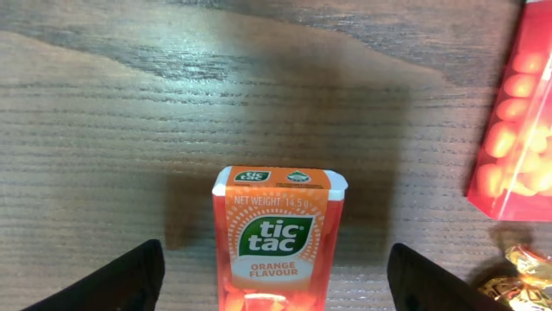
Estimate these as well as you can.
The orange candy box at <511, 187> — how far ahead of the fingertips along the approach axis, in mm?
7 millimeters
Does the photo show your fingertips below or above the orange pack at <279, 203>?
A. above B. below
B
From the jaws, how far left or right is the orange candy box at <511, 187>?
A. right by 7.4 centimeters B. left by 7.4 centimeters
A
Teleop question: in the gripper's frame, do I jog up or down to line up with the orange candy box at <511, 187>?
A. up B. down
A
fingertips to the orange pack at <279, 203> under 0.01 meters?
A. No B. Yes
A
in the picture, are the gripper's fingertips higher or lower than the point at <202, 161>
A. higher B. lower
B
